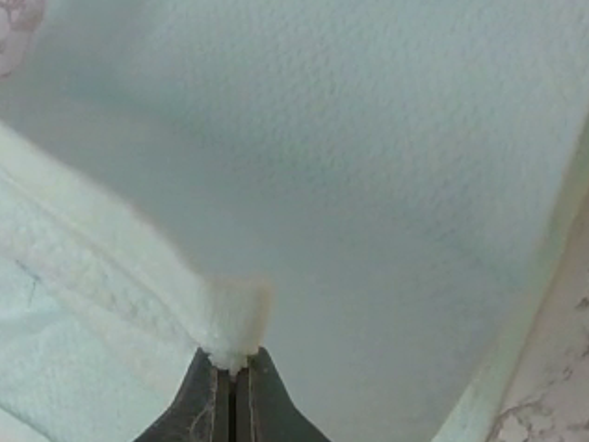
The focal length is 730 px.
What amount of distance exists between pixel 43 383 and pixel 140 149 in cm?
11.0

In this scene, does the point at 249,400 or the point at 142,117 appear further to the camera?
the point at 142,117

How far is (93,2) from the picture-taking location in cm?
30.4

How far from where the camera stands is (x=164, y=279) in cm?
14.3

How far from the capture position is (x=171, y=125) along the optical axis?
277 mm

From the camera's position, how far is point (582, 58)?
0.699 feet

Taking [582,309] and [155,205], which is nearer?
[582,309]

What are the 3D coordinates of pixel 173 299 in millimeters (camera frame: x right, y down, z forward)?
(-24, 16, 141)

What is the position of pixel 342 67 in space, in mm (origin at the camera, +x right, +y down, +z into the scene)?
(16, -51, 247)

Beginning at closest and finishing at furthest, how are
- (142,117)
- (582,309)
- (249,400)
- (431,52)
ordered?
(249,400)
(582,309)
(431,52)
(142,117)

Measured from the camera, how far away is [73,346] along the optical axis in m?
0.293

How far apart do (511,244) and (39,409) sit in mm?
203

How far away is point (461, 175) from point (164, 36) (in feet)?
0.437

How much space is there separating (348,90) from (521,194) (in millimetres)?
67

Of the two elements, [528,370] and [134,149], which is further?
[134,149]

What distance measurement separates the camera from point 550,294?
21.2cm

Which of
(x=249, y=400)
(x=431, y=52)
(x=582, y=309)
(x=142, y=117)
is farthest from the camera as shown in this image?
(x=142, y=117)

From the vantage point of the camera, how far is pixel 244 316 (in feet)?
0.433

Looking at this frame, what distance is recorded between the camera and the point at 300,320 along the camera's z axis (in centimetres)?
22.0

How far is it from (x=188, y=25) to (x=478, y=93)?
11.8 cm

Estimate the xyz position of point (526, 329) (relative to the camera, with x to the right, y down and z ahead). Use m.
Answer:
(0.067, 0.032, 0.214)

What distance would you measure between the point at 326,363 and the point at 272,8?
129 mm

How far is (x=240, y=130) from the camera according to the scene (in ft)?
0.861
